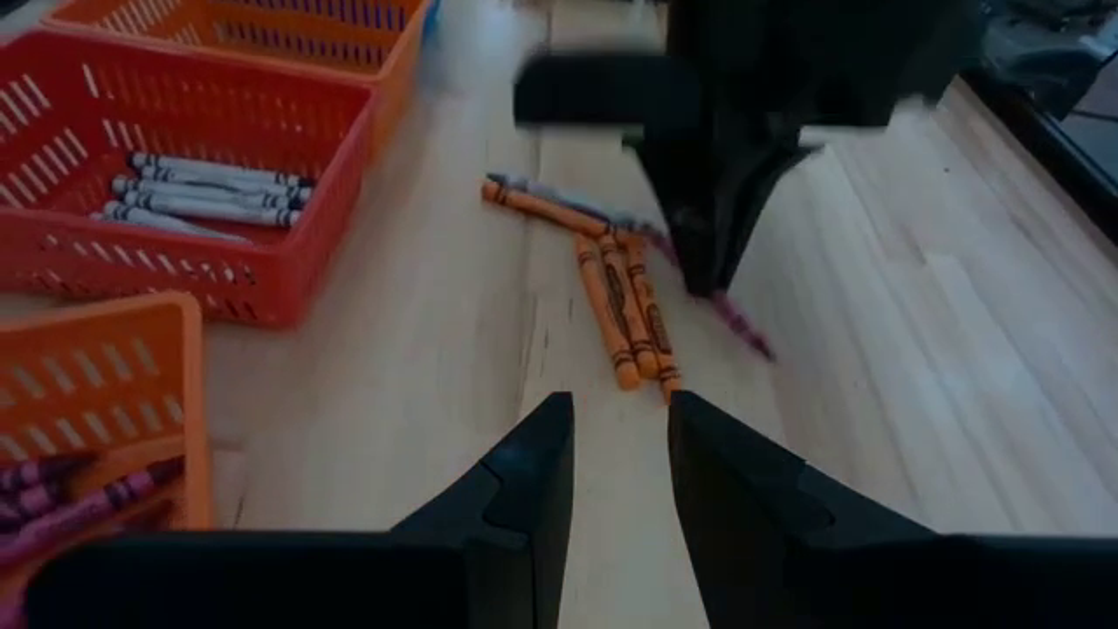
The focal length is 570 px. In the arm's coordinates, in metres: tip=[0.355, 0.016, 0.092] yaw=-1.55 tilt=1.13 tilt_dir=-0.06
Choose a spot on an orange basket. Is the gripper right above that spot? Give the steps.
Orange basket: pixel (102, 359)
Going straight down, the gripper lands at: (543, 590)
Offset right in the image ≈ -0.137 m
Offset up in the image ≈ 0.043 m
Image right, in the arm's axes = (cos(yaw), sin(yaw)) = (cos(-1.55), sin(-1.55)) = (0.021, -1.000)
Image up, in the arm's axes = (-sin(yaw), cos(yaw)) = (1.000, 0.021)
Move = offset right × image right + offset up × image up = -0.137 × (0.021, -1.000) + 0.043 × (1.000, 0.021) = (0.040, 0.138) m
New position = tip + move = (0.355, 0.016) + (0.040, 0.138) = (0.395, 0.154) m
Length of the move = √(0.040² + 0.138²) = 0.144 m
Lined up (within 0.02 m)? 0.144 ≥ 0.02, so no
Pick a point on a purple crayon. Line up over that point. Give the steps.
Purple crayon: pixel (25, 474)
Going straight down, the gripper lands at: (543, 590)
Offset right in the image ≈ -0.160 m
Offset up in the image ≈ 0.021 m
Image right, in the arm's axes = (cos(yaw), sin(yaw)) = (cos(-1.55), sin(-1.55)) = (0.021, -1.000)
Image up, in the arm's axes = (-sin(yaw), cos(yaw)) = (1.000, 0.021)
Move = offset right × image right + offset up × image up = -0.160 × (0.021, -1.000) + 0.021 × (1.000, 0.021) = (0.018, 0.160) m
New position = tip + move = (0.355, 0.016) + (0.018, 0.160) = (0.373, 0.176) m
Length of the move = √(0.018² + 0.160²) = 0.161 m
Lined up before moving (within 0.02 m)? 0.161 ≥ 0.02, so no
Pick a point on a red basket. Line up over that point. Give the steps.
Red basket: pixel (102, 96)
Going straight down, the gripper lands at: (543, 590)
Offset right in the image ≈ -0.216 m
Offset up in the image ≈ 0.192 m
Image right, in the arm's axes = (cos(yaw), sin(yaw)) = (cos(-1.55), sin(-1.55)) = (0.021, -1.000)
Image up, in the arm's axes = (-sin(yaw), cos(yaw)) = (1.000, 0.021)
Move = offset right × image right + offset up × image up = -0.216 × (0.021, -1.000) + 0.192 × (1.000, 0.021) = (0.187, 0.220) m
New position = tip + move = (0.355, 0.016) + (0.187, 0.220) = (0.542, 0.236) m
Length of the move = √(0.187² + 0.220²) = 0.289 m
Lined up before moving (within 0.02 m)? 0.289 ≥ 0.02, so no
